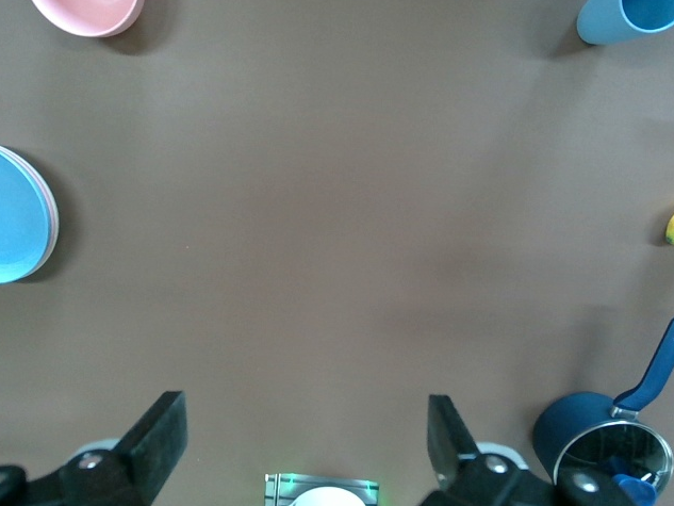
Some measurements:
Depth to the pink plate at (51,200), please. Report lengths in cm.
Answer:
Approx. 57.3 cm.
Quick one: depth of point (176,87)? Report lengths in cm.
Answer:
Approx. 55.6 cm.
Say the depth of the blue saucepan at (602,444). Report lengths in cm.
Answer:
Approx. 59.2 cm.
